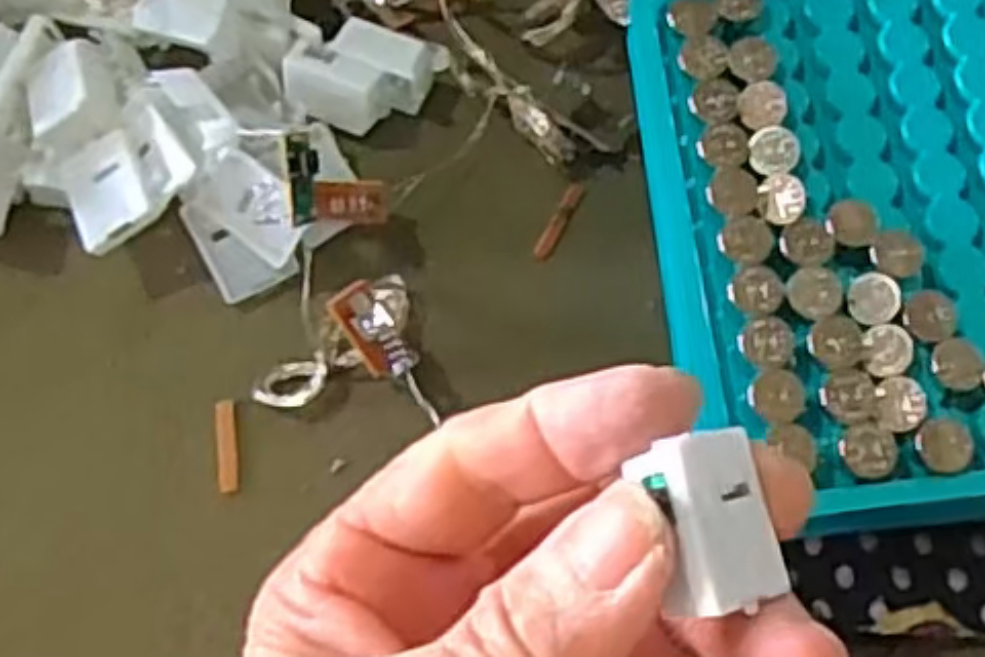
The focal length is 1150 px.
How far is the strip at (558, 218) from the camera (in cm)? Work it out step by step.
Edge pixels: (581, 181), (538, 260)
True span: about 2.3 cm
Span in pixels = sqrt((581 - 538)^2 + (260 - 181)^2) = 90 px
Depth = focal length * true span / span in pixels = 1150 * 2.3 / 90 = 29.4 cm
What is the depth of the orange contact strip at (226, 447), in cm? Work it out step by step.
Edge pixels: (224, 399), (230, 494)
True span: about 2.3 cm
Span in pixels = sqrt((230 - 224)^2 + (494 - 399)^2) = 95 px
Depth = focal length * true span / span in pixels = 1150 * 2.3 / 95 = 27.8 cm
